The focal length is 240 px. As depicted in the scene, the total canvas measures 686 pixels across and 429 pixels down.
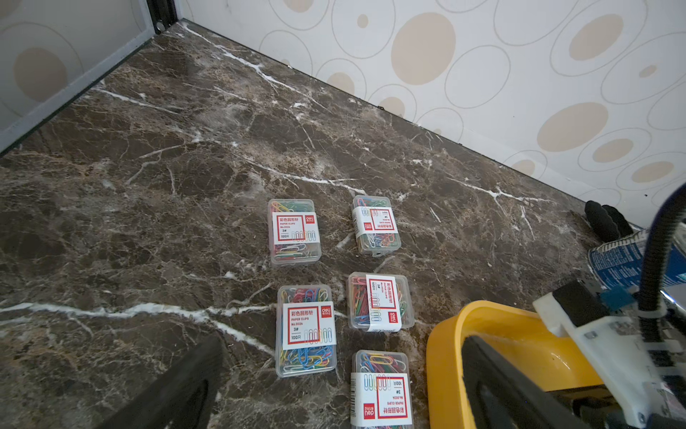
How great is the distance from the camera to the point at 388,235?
296 millimetres

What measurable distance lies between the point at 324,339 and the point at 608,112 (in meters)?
0.621

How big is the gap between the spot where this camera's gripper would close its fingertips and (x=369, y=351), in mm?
152

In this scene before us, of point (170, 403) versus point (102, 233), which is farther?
point (102, 233)

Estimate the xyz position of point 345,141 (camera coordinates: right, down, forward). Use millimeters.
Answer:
(8, -109, 385)

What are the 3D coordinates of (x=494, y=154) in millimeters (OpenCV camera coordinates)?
(348, -125, 540)

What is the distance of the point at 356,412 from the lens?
0.200 m

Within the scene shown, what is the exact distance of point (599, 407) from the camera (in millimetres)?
171

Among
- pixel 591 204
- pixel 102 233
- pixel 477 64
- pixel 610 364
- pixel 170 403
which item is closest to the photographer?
pixel 170 403

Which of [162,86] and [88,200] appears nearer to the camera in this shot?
[88,200]

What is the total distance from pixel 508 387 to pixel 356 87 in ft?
1.613

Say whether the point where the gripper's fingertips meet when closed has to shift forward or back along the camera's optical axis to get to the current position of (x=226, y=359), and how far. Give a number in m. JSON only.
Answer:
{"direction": "forward", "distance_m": 0.111}

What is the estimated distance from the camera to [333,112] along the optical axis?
0.410m

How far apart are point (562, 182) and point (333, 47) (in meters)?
0.588

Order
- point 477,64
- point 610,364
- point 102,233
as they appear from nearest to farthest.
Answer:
point 610,364
point 102,233
point 477,64

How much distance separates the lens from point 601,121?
17.83 inches

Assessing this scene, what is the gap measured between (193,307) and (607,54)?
65.4 centimetres

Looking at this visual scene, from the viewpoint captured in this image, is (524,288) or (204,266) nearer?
(204,266)

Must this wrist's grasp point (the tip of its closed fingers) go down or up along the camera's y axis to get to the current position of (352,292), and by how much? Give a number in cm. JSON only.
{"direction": "down", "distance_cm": 2.6}

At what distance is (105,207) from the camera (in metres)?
0.230

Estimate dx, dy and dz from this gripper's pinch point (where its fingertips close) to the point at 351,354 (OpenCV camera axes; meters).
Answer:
(0.011, 0.081, 0.146)

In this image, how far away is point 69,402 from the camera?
0.167 metres

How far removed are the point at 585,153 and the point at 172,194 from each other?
2.458 ft

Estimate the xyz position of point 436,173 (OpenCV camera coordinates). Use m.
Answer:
(0.170, -0.067, 0.422)

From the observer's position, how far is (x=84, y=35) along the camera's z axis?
0.322m

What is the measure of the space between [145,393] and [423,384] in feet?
0.854

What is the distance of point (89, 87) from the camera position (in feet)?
1.074
